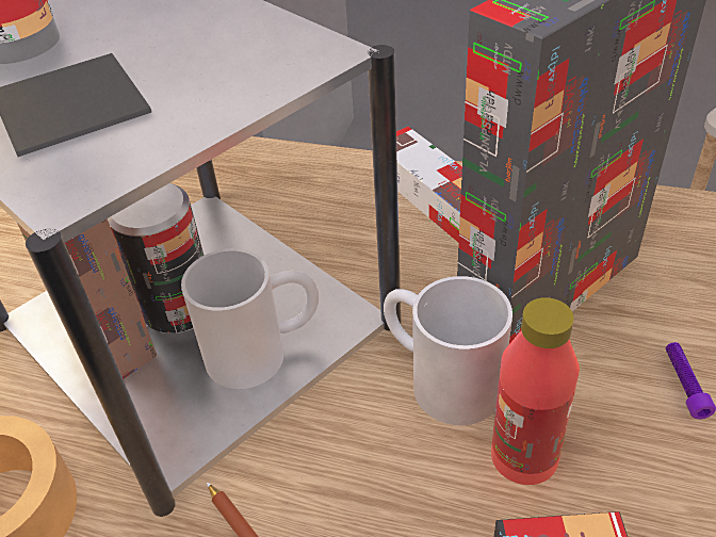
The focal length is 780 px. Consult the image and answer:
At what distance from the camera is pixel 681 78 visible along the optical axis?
58.8 centimetres

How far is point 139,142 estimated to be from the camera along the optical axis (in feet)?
1.445

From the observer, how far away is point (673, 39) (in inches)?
21.51

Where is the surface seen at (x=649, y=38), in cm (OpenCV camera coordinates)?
(19.4, -15.3, 52.0)

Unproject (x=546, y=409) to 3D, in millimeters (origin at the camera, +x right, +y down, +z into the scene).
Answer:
(120, 90, 498)

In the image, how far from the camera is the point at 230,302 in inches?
25.45

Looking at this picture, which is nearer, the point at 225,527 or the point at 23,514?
the point at 23,514

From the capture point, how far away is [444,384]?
570 mm

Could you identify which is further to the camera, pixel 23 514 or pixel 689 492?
pixel 689 492

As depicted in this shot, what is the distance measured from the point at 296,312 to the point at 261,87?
0.845 feet

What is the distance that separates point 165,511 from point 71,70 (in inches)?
12.26

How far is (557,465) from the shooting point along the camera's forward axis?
567 millimetres

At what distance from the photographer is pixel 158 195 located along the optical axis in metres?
0.618

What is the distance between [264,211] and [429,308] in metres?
0.269

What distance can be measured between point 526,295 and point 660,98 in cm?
17.5

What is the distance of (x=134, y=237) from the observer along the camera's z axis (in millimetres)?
592

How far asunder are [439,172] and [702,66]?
6.736 ft

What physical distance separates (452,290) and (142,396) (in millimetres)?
264

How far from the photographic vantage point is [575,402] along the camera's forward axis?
611 mm

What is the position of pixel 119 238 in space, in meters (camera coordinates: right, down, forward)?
(-0.185, -0.024, 0.600)
